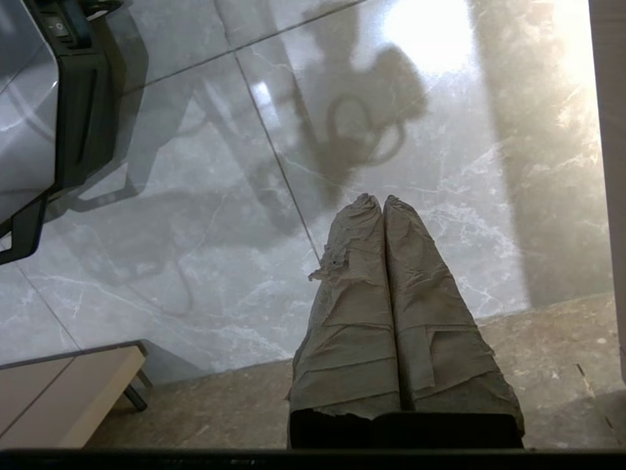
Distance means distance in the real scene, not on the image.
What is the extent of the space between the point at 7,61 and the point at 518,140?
2.130 feet

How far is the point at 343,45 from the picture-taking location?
1.998 feet

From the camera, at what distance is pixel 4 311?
0.950m

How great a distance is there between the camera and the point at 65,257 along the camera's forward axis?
862 millimetres

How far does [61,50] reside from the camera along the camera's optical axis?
440mm

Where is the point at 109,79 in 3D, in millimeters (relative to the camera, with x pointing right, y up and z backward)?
(-263, 200, -561)

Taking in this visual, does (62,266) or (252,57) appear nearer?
(252,57)

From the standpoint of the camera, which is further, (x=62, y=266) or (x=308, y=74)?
(x=62, y=266)

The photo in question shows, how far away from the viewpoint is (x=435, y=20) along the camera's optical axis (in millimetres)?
575

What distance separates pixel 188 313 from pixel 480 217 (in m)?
0.600

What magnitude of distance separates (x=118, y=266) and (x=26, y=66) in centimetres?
48.2

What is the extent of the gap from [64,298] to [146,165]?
37.9cm

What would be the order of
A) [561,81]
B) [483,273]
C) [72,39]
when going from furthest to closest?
[483,273]
[561,81]
[72,39]

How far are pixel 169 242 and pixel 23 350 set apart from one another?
0.498m

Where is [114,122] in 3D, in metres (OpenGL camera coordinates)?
(-0.310, 0.176, -0.680)

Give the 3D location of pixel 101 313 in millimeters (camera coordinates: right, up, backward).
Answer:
(-444, -166, -915)

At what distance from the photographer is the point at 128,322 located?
916 millimetres

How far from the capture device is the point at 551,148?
2.040ft

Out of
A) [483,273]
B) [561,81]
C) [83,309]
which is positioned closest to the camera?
[561,81]

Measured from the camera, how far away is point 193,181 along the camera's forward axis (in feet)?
2.446

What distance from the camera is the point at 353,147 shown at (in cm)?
67.3

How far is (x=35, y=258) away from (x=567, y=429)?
3.204 ft

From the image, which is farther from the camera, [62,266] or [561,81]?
[62,266]
